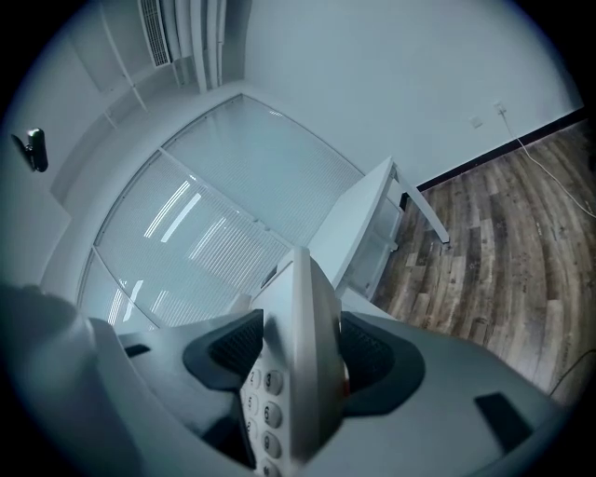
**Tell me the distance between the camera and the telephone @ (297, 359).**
5.5 cm

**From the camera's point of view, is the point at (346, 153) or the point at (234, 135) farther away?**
The point at (346, 153)

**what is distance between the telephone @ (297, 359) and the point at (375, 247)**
142.1 cm

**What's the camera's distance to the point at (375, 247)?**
126.8 cm

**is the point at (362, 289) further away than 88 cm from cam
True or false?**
True

